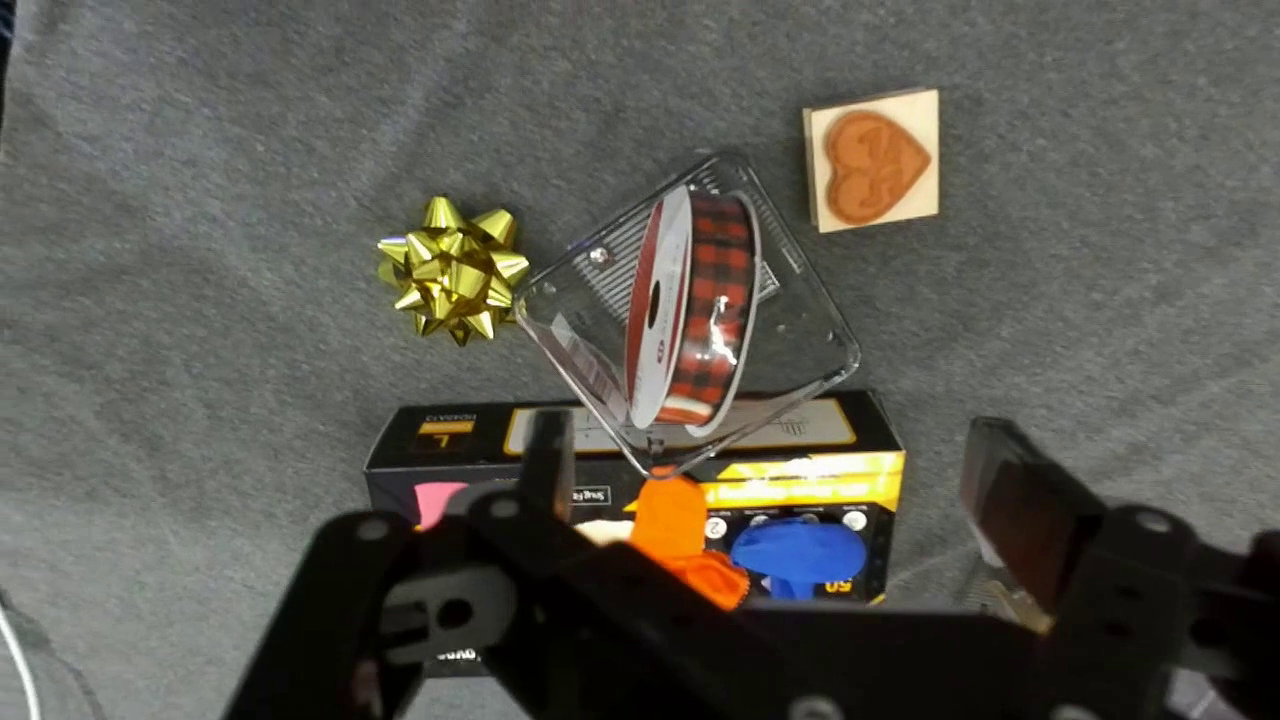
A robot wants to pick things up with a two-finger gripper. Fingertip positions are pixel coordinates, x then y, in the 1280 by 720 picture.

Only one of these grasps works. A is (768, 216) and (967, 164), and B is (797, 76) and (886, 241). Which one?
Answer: B

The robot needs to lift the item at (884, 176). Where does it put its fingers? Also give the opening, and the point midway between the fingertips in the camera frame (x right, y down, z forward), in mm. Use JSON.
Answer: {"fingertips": [[851, 237], [864, 72]], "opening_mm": 70, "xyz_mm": [94, -88, 317]}

